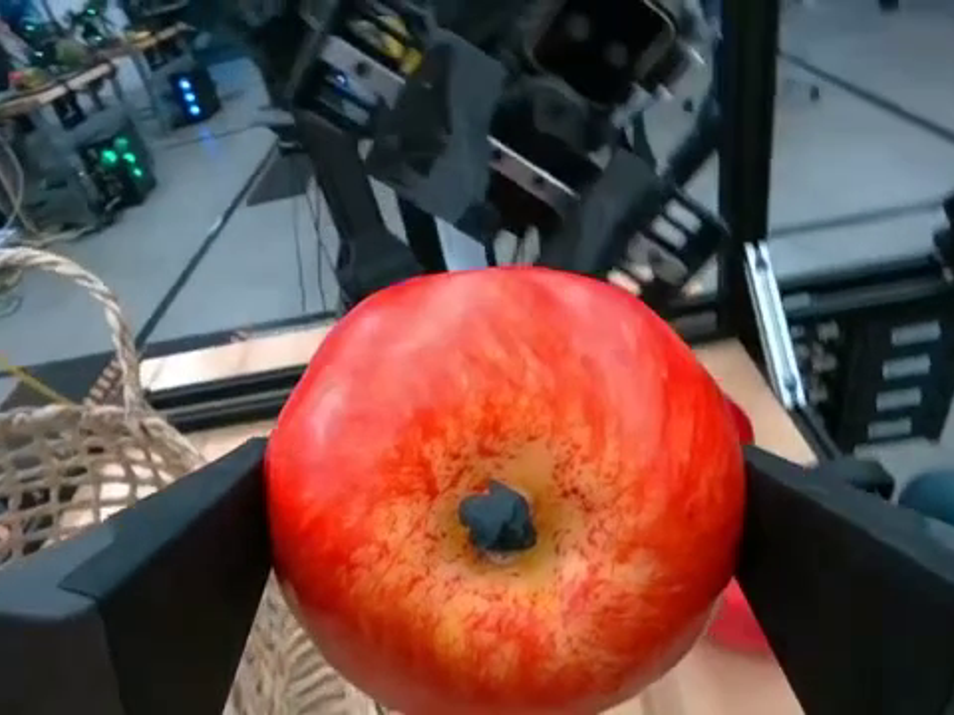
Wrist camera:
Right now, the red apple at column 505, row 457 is 2.8 cm from the gripper tips.
